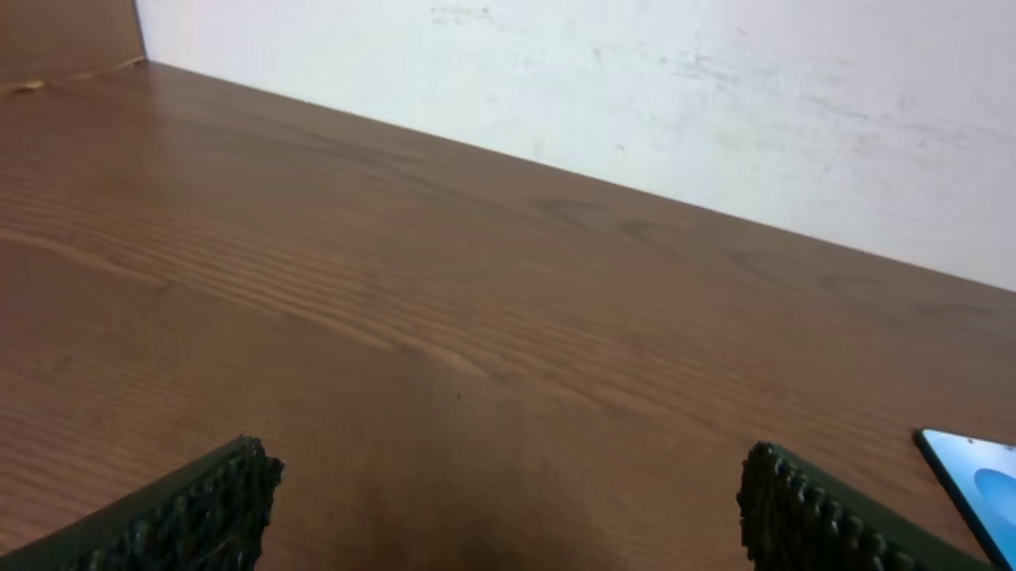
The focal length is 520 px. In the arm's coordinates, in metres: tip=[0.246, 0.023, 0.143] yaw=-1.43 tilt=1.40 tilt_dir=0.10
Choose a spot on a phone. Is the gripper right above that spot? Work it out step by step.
Phone: at (978, 475)
Where the gripper would land: below the picture
Error right in the picture ≈ 0.335 m
Error up in the picture ≈ 0.136 m
Picture right, in the arm's axes = (cos(yaw), sin(yaw)) = (cos(-1.43), sin(-1.43)) = (0.140, -0.990)
Picture up, in the arm's axes = (-sin(yaw), cos(yaw)) = (0.990, 0.140)
Move = error right × picture right + error up × picture up = 0.335 × (0.140, -0.990) + 0.136 × (0.990, 0.140) = (0.182, -0.313) m
New position = tip + move = (0.246, 0.023) + (0.182, -0.313) = (0.428, -0.290) m
Length of the move = √(0.182² + (-0.313)²) = 0.362 m
Lined up (within 0.02 m)? 0.362 ≥ 0.02, so no
